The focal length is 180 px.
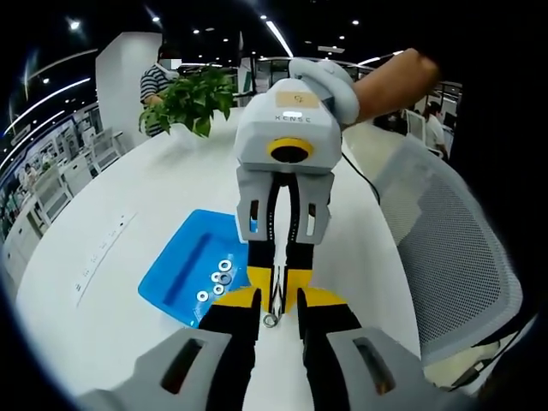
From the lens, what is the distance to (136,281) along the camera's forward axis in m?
0.21

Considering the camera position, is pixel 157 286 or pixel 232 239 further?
pixel 232 239

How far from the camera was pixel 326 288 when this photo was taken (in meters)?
0.23

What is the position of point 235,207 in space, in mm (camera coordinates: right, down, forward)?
(-89, 2, 368)

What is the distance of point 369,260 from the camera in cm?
25.8

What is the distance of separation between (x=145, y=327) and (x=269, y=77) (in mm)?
6576

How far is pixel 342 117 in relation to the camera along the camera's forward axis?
108 millimetres

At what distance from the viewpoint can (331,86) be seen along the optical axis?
93 millimetres

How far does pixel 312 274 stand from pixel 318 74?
0.24m

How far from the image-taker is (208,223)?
0.934ft

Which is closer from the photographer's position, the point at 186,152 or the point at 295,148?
the point at 295,148

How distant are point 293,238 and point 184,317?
0.14 meters

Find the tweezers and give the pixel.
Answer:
[276, 295]

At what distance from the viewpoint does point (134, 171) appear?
0.55m

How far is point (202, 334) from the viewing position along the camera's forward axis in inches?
2.22

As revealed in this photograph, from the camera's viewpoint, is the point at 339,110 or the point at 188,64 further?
the point at 188,64

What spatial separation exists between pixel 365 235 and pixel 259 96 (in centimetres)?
29.3

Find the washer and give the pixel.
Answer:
(269, 321)

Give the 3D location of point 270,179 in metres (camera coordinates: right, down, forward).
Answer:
(-0.007, -0.023, 0.153)
